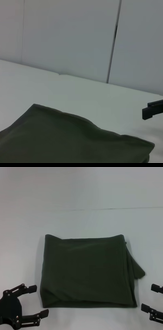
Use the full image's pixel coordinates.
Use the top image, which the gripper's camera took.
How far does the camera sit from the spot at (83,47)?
Around 83.8 centimeters.
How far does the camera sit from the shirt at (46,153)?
Around 38.2 centimeters.
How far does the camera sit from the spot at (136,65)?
Around 79.1 centimeters.
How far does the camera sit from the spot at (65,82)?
Around 79.6 centimeters.
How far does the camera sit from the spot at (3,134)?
Around 41.8 centimeters.
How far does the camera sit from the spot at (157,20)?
Around 73.4 centimeters.
